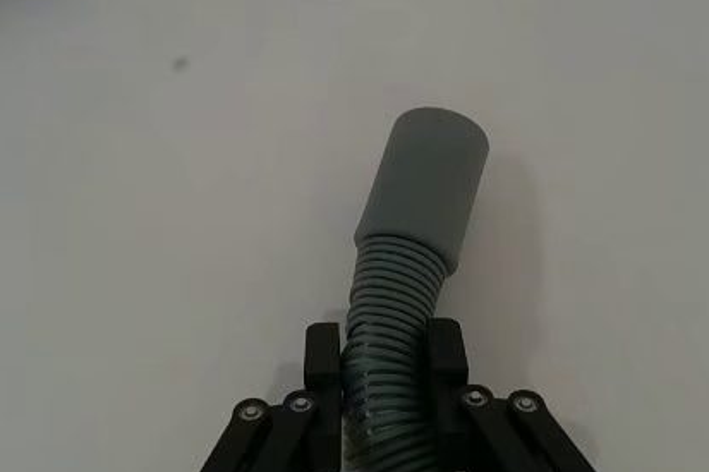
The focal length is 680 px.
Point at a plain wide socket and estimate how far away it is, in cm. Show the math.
Position in the image: (424, 177)
Opposite edges: (377, 169), (474, 201)
Size in the image = √((474 - 377)² + (201 - 169)²) = 102 px
Physical size ≈ 2.8 cm
Depth = focal length · physical size / size in the image = 680 · 2.8 / 102 = 18.7 cm
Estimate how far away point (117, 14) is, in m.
0.232
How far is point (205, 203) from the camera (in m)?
0.198
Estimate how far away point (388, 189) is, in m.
0.182
